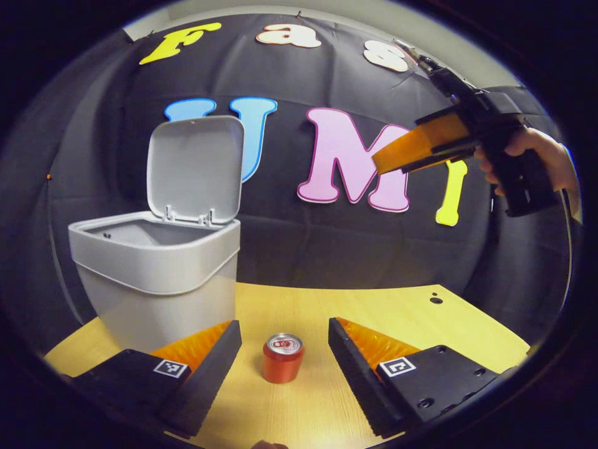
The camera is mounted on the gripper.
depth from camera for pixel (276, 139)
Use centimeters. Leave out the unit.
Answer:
49.4
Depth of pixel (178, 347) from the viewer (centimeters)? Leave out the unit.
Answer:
7.9
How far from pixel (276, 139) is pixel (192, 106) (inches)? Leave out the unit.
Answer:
11.4
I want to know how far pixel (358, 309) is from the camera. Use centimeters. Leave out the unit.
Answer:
54.0
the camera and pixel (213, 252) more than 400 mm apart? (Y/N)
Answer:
N
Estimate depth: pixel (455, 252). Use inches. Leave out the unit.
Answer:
26.3
